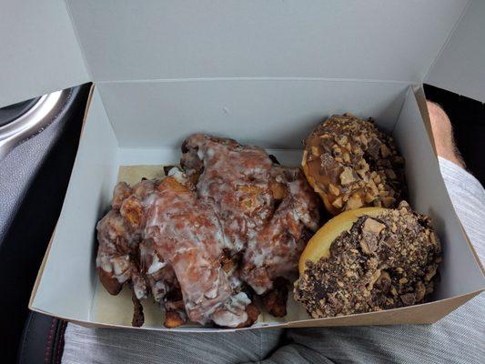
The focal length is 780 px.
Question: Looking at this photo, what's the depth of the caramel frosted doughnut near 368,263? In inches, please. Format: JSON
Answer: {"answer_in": 18.3}

